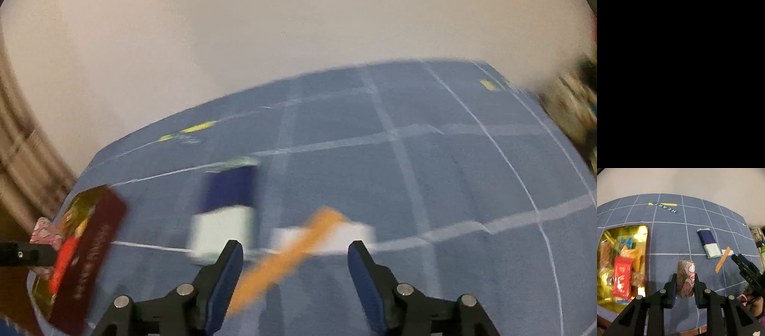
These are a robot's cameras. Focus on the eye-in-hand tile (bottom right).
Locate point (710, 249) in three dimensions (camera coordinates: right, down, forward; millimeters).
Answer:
(98, -8, 248)

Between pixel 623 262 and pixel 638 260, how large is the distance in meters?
0.043

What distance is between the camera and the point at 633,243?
0.723ft

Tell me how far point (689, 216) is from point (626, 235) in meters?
0.258

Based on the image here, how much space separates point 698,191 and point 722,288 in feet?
1.623

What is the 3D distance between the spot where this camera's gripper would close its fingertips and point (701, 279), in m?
0.116

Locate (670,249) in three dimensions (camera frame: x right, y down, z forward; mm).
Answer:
(-32, -9, 241)

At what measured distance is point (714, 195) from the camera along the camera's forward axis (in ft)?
1.206

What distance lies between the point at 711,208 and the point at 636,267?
0.460 metres

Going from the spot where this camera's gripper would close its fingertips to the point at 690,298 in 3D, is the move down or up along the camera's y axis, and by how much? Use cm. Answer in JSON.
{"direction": "down", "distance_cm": 8.9}

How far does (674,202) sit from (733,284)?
446 mm

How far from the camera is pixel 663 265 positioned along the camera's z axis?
218 millimetres

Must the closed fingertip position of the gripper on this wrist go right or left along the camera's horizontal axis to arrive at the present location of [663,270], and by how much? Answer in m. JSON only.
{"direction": "left", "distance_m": 0.057}

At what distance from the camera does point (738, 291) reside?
0.226 meters

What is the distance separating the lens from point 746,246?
1.121 ft

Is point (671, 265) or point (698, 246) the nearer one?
point (671, 265)

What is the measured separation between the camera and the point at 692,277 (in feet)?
0.301

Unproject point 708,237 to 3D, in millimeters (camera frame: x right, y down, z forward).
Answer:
(97, -51, 266)

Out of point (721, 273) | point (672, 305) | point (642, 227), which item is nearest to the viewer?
point (672, 305)

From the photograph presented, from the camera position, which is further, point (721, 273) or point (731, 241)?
point (731, 241)

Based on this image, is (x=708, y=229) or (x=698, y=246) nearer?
(x=698, y=246)

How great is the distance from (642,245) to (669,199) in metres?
0.280

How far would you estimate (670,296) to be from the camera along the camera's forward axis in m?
0.069

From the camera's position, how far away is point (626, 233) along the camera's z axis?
217mm

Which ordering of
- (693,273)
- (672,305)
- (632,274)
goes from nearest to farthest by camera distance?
(672,305)
(693,273)
(632,274)

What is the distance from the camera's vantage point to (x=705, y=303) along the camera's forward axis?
0.058 metres

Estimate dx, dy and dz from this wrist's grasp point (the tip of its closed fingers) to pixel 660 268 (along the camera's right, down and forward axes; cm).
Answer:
(-6.5, 0.5, 8.4)
